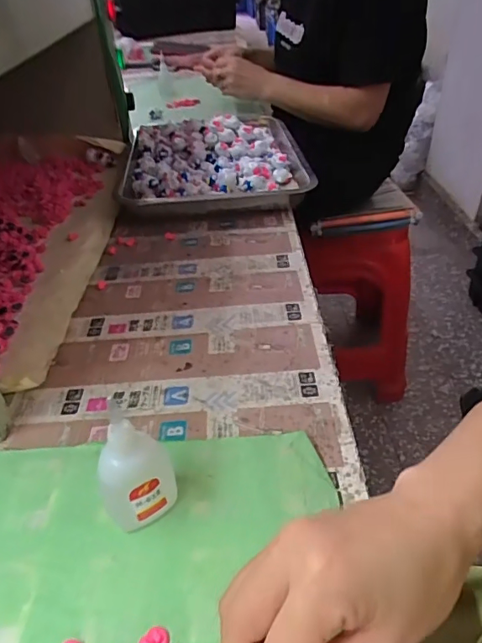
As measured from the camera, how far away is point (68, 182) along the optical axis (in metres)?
0.733

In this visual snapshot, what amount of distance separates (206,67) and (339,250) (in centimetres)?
49.4

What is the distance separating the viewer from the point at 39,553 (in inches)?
11.46

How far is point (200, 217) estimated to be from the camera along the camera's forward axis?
0.629 m

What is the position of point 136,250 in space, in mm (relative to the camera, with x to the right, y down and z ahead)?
(-127, -87, 587)

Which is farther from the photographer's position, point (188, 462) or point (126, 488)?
point (188, 462)

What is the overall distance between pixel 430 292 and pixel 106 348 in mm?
1619

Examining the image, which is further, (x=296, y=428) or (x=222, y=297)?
(x=222, y=297)

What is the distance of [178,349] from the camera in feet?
1.420

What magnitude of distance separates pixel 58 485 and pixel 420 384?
4.209ft

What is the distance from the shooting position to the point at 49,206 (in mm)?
655

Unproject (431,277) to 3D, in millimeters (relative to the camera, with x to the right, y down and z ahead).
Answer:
(748, -173, 1893)

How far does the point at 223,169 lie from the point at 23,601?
0.560 metres

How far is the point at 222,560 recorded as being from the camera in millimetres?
279

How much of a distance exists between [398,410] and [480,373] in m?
0.328

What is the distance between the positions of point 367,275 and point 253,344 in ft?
2.664

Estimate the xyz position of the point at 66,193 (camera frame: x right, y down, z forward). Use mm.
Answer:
(-254, -187, 703)

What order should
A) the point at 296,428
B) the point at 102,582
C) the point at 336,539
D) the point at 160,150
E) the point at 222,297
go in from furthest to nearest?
the point at 160,150
the point at 222,297
the point at 296,428
the point at 102,582
the point at 336,539

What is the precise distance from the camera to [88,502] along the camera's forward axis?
314 millimetres

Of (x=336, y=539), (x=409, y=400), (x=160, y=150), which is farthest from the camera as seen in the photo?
(x=409, y=400)

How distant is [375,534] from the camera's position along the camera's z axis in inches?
7.54

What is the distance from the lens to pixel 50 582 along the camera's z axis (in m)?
0.276

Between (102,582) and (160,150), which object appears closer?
(102,582)
